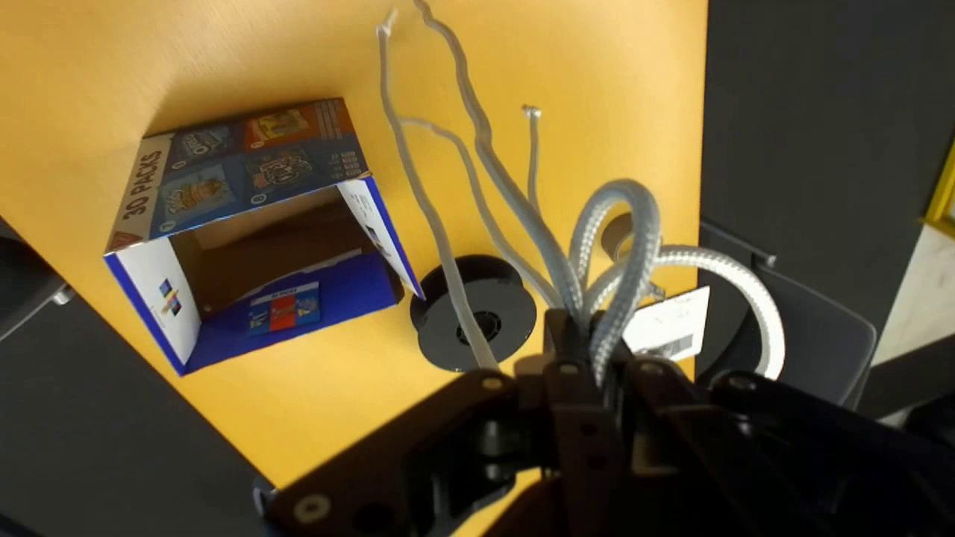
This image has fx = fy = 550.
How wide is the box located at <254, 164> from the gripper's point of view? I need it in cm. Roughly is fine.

25 cm

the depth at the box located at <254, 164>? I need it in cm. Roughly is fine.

54 cm

